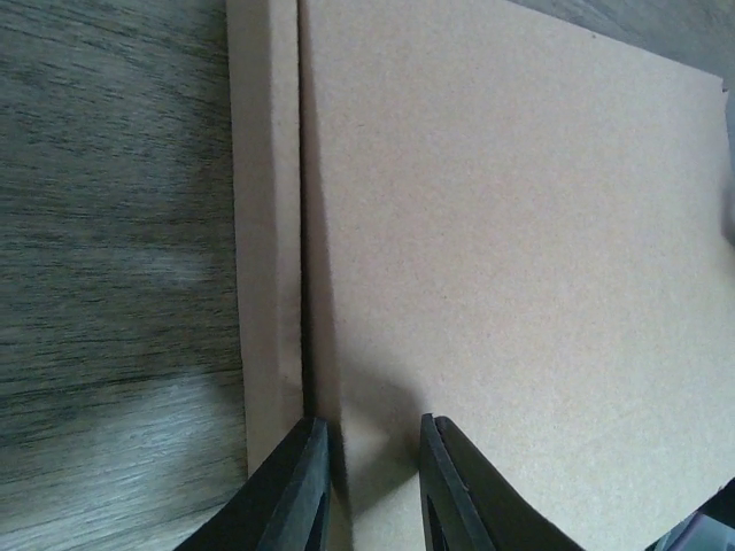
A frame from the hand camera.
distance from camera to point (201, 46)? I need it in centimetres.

10.2 centimetres.

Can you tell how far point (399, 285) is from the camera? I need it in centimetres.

9.3 centimetres.

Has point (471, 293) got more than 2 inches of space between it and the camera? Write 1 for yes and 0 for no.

1

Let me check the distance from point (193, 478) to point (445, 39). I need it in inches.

5.0 inches.

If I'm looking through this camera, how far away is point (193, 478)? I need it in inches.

4.7 inches.

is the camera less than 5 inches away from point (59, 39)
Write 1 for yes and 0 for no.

1

